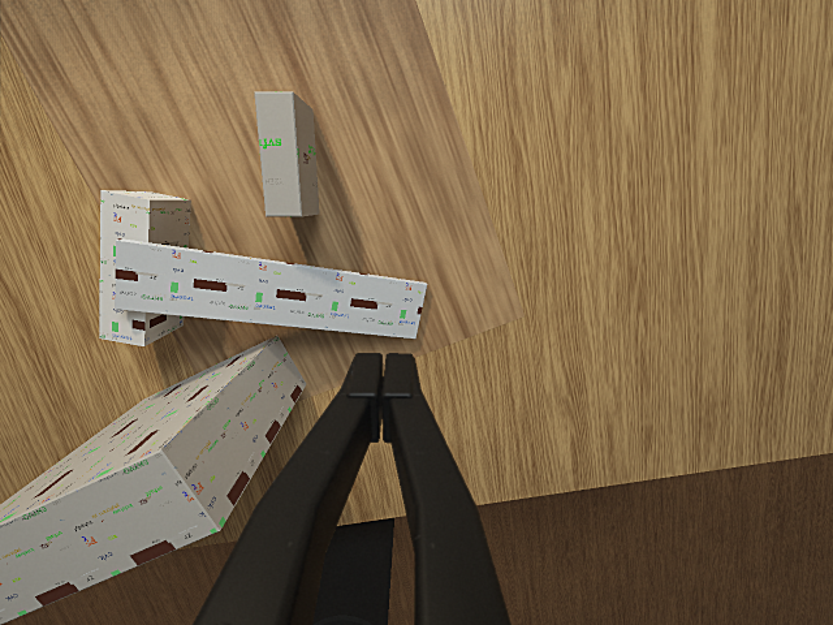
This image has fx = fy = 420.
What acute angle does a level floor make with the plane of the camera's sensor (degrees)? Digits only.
15
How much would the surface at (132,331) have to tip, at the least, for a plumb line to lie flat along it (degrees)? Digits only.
90
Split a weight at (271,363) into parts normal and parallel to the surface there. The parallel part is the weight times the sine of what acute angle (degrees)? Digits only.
90
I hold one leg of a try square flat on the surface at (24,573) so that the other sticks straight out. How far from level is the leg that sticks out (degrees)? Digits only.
90
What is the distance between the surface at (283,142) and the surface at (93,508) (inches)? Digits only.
9.3
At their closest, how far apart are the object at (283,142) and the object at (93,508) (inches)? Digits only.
4.2
